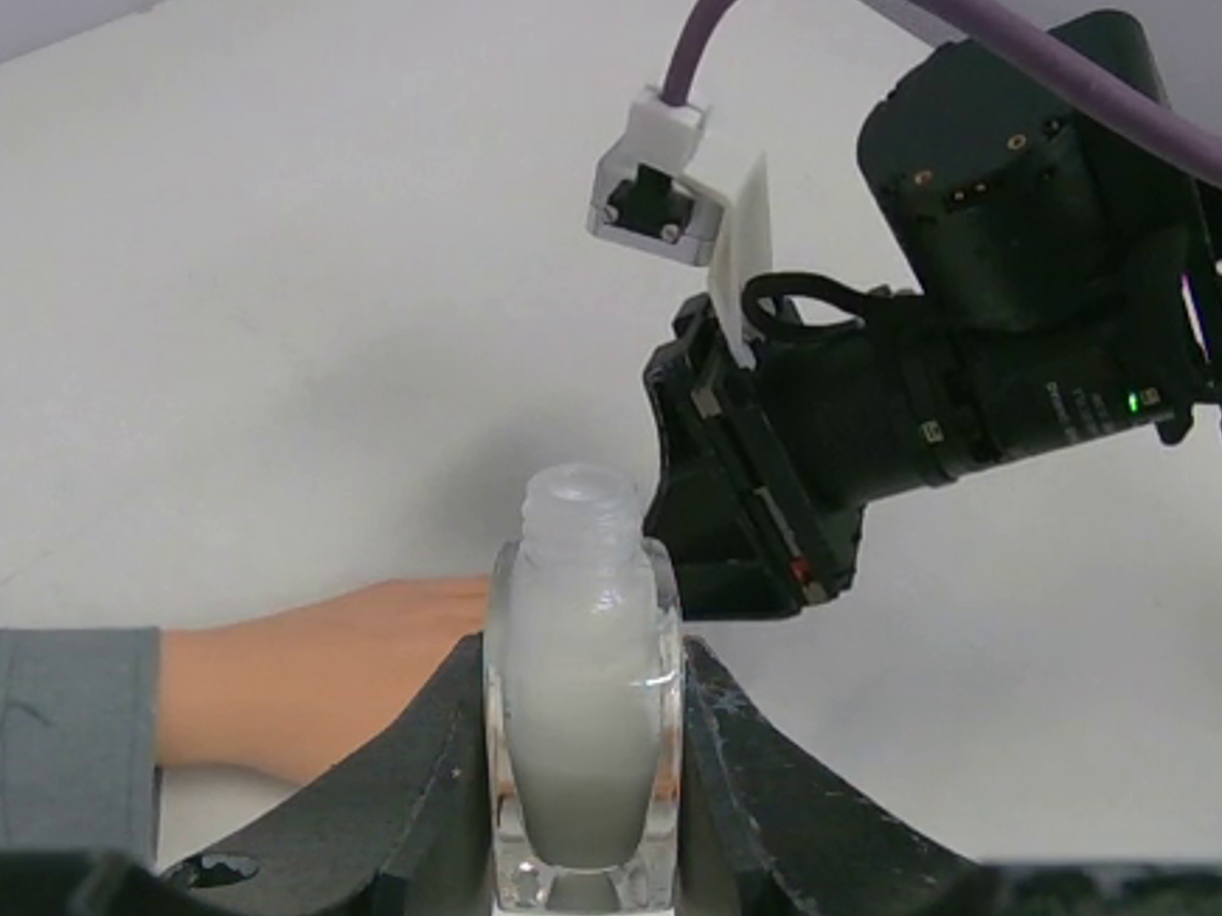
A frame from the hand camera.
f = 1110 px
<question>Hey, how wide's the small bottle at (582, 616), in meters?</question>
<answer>0.021</answer>
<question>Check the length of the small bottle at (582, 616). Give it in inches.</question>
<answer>2.0</answer>
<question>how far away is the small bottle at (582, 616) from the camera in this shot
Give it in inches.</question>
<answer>4.6</answer>
